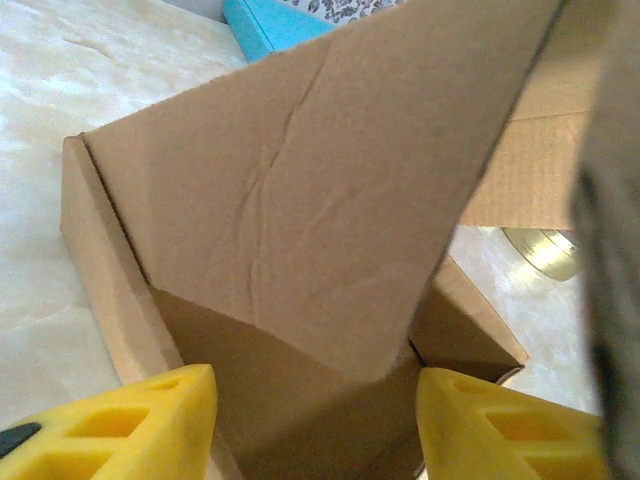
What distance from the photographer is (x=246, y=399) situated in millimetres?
159

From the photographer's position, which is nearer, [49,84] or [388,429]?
[388,429]

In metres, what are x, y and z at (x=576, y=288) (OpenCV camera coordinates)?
(0.271, 0.047, 0.401)

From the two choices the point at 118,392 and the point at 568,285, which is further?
the point at 568,285

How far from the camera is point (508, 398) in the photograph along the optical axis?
7.5 centimetres

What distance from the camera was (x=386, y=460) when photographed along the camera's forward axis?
168 millimetres

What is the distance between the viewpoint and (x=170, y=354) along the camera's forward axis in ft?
0.326

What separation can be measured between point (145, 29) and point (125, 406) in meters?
0.326

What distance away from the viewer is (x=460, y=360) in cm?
20.6

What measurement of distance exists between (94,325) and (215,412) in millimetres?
80

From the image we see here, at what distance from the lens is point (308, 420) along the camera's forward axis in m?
0.166

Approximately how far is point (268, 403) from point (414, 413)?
77 mm

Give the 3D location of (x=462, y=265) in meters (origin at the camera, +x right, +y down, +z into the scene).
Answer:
(0.120, 0.018, 0.316)

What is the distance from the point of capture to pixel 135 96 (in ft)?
0.814

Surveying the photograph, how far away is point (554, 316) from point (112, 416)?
36.5 cm

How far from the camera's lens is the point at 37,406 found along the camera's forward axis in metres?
0.124

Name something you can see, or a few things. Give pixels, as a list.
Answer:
- box [299, 200]

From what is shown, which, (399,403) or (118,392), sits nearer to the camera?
(118,392)
